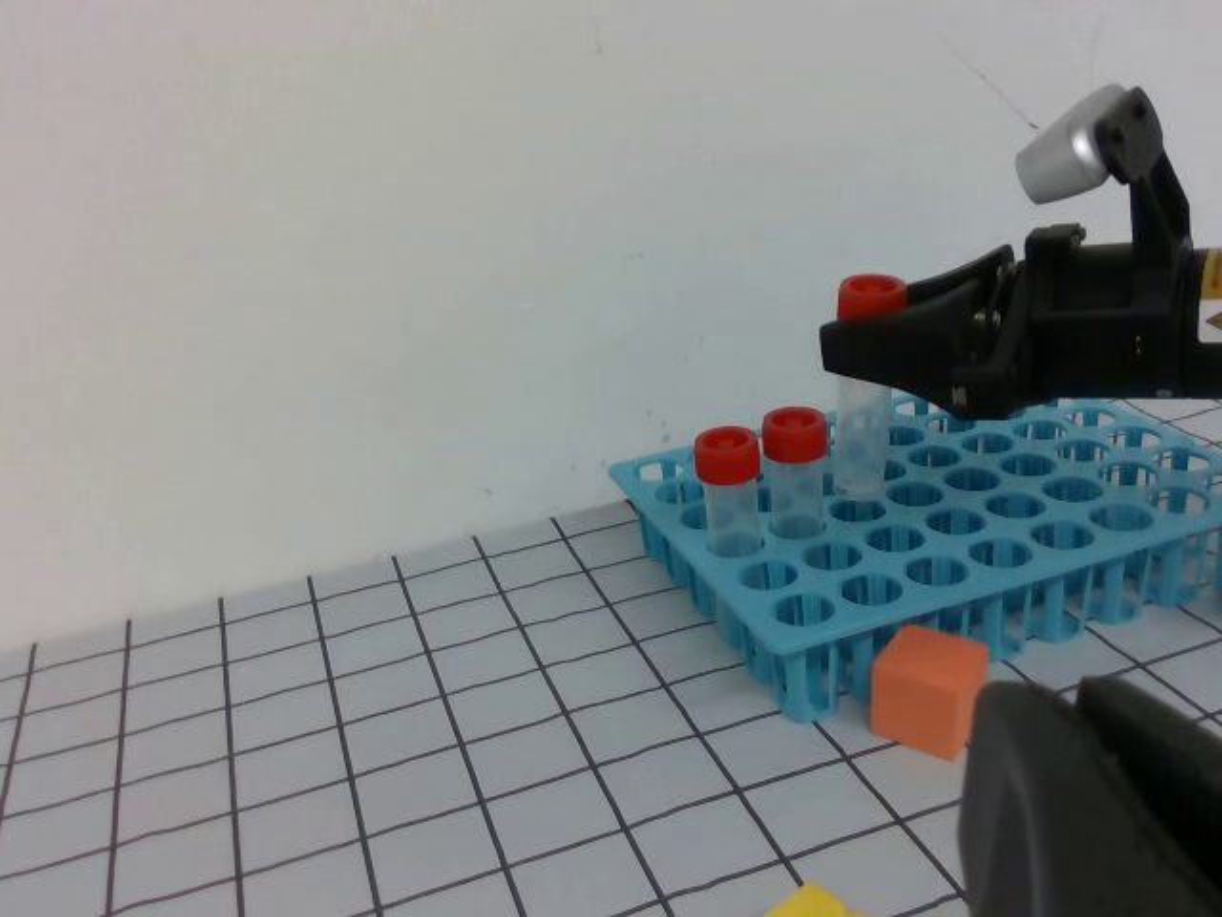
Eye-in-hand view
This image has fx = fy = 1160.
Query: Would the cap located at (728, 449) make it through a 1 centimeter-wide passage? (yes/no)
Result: No.
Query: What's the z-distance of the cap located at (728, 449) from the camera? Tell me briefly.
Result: I'd estimate 51.5 centimeters.
